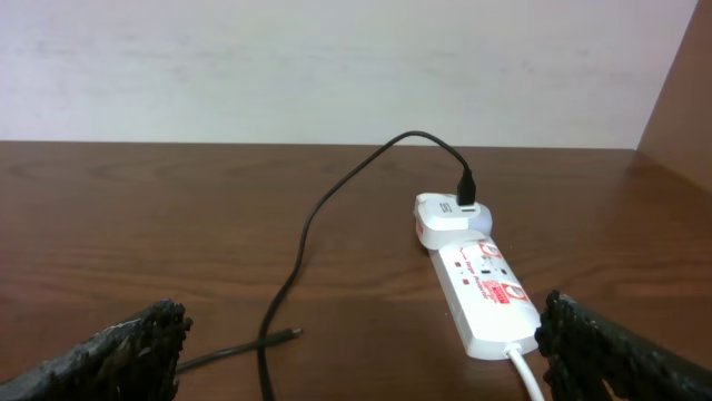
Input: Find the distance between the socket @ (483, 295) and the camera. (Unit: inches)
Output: About 11.7in.
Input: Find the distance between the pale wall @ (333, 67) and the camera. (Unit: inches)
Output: About 21.9in.
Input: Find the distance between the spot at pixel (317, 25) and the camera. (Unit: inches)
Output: About 20.6in.
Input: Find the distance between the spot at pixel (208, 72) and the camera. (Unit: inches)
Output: About 21.5in.
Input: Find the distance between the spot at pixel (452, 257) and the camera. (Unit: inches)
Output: About 13.3in.
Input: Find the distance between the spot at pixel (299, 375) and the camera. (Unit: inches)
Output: About 10.2in.
